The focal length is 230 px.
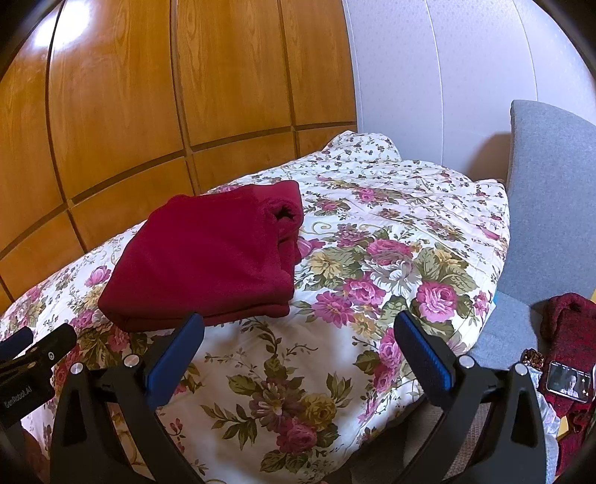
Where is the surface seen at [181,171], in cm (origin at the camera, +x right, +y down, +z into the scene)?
(-34.2, -22.3, 57.8)

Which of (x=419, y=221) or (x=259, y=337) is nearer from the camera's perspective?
(x=259, y=337)

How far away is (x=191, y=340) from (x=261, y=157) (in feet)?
2.436

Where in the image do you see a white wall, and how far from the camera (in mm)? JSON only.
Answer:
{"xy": [447, 82], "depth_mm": 562}

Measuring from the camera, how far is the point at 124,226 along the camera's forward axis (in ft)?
1.683

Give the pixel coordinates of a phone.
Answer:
(570, 380)

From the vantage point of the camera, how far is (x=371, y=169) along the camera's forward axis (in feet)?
2.194

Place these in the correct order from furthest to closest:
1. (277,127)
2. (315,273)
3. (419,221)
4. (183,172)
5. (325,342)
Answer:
(277,127), (183,172), (419,221), (315,273), (325,342)

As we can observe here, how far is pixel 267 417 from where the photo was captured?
5.27 inches

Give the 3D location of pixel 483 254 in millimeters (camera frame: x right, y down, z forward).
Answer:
(282, 11, 260)

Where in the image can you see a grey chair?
(551, 209)

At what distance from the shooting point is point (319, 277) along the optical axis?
0.257 meters

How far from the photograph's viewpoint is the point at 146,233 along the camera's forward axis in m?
0.219

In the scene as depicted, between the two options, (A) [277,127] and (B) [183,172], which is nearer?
(B) [183,172]

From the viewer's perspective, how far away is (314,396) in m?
0.148

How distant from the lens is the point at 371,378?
15.8cm

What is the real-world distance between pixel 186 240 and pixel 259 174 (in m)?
0.520

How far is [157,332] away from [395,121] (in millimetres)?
1083

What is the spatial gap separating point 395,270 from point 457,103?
0.841m

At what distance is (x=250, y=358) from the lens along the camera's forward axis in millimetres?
173

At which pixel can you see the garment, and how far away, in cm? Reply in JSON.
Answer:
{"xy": [212, 257], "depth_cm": 19.6}

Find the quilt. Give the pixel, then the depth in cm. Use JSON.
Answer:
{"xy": [391, 238], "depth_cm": 31.1}
